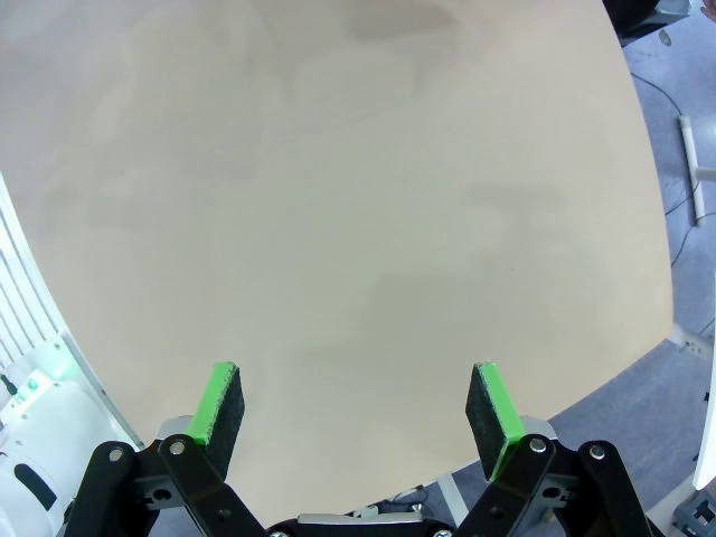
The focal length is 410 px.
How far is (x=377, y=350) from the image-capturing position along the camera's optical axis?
0.34m

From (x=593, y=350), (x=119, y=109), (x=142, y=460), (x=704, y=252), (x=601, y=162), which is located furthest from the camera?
(x=704, y=252)

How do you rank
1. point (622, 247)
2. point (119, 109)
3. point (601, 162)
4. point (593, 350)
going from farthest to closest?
point (593, 350) → point (622, 247) → point (601, 162) → point (119, 109)

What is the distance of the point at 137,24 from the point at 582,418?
6.259 feet

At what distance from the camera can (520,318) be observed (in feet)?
1.17

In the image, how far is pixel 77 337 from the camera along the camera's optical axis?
0.30 metres

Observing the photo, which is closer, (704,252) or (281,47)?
(281,47)

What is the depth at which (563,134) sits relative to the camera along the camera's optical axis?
1.045ft

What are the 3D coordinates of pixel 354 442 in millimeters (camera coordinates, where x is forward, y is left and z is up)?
(363, 6, -158)

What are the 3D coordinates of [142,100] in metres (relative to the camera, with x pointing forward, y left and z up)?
(0.264, 0.171, 0.139)

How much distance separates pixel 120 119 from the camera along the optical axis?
26.4cm

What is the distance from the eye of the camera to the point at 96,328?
30.1 cm

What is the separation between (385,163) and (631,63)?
5.100 feet

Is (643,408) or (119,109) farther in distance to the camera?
(643,408)

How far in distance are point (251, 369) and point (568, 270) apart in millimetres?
306

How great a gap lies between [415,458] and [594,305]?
241mm

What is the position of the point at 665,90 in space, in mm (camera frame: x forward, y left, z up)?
(1217, -1282, 787)

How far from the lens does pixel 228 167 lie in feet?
0.95

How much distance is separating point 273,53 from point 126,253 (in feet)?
0.65

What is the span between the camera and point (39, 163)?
25.9 cm

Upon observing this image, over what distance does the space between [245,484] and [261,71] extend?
380 mm

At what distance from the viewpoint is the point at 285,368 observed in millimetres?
334

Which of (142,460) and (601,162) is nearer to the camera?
(142,460)
